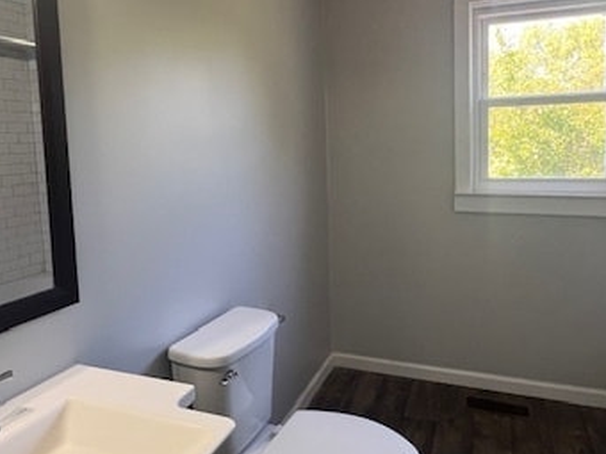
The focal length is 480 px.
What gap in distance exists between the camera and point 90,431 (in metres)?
1.06

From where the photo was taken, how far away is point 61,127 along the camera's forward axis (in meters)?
1.11

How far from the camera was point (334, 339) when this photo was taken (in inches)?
114

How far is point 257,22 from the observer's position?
1907mm

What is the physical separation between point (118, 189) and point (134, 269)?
229 millimetres

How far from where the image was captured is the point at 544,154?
2324mm

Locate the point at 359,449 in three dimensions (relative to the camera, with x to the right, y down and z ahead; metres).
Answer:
(0.17, 0.64, 1.45)

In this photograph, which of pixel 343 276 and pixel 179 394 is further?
pixel 343 276

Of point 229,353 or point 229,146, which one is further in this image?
point 229,146

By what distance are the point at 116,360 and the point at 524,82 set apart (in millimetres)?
2150

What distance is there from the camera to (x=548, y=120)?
229cm

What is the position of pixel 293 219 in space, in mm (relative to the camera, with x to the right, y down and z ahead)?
(-41, -44, 2325)

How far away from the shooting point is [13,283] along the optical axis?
3.51 ft

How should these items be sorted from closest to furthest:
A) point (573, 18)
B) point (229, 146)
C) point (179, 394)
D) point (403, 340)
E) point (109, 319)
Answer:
1. point (179, 394)
2. point (109, 319)
3. point (229, 146)
4. point (573, 18)
5. point (403, 340)

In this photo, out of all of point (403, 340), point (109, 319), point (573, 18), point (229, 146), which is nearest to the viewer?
point (109, 319)

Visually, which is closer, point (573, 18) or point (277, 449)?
point (277, 449)

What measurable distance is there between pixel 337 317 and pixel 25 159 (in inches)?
81.7

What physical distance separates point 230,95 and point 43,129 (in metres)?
0.79

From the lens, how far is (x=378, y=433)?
1517 mm

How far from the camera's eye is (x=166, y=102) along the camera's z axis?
4.75ft

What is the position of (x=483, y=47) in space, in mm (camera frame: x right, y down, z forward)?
(922, -918, 2324)

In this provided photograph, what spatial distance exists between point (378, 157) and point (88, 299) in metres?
1.73

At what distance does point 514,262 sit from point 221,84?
5.53 feet
